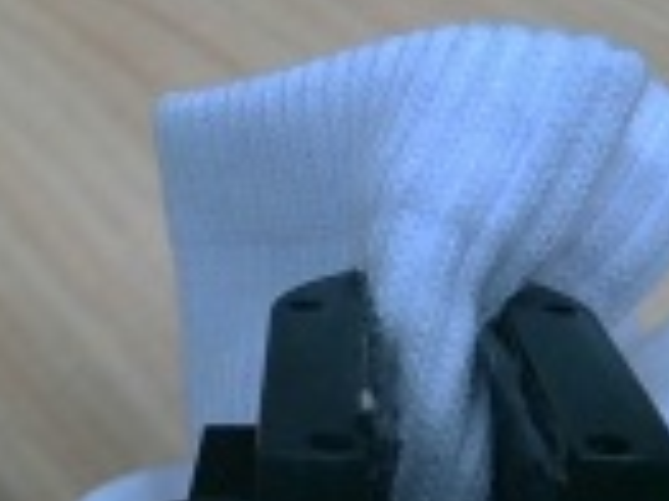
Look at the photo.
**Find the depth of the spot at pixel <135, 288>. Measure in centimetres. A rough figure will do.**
Roughly 19 cm.

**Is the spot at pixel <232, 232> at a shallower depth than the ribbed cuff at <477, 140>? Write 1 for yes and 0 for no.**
0

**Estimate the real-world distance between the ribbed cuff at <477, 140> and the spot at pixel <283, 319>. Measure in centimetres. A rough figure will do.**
3 cm

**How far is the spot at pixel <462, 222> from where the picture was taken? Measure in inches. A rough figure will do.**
About 4 in.

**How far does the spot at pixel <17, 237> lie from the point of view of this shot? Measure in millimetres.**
I'd estimate 202 mm.

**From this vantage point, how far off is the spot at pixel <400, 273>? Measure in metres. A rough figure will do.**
Its depth is about 0.11 m.

